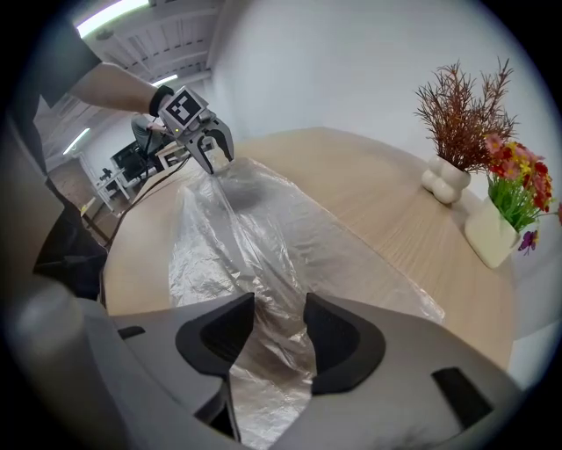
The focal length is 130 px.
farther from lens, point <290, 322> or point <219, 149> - Point <219, 149>.
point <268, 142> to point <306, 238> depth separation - 0.323 metres.
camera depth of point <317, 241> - 0.149 metres.
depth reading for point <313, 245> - 0.146 metres.
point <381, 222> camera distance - 0.159 metres.
